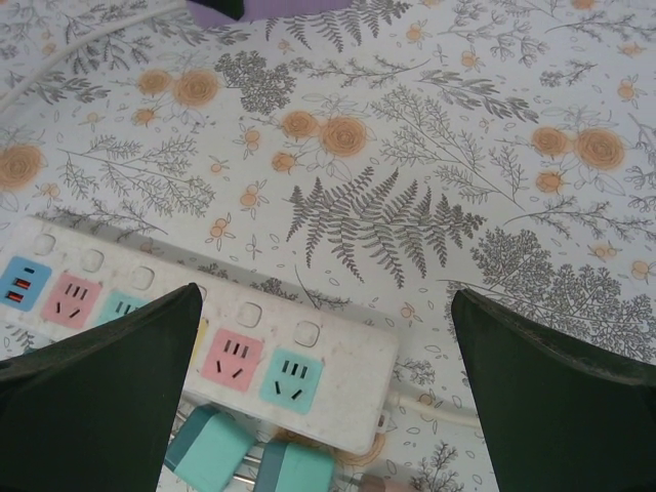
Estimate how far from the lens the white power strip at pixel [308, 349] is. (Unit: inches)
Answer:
Looks like 10.5 inches.
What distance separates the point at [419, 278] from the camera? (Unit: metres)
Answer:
Looks like 0.310 metres.
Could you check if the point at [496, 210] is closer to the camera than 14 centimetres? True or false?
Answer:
False
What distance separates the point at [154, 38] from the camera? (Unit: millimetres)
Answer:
Depth: 395 millimetres.
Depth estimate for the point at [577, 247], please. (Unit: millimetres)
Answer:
Depth: 312 millimetres.
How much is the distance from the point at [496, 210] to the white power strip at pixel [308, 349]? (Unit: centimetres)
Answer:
Around 18.7 centimetres.
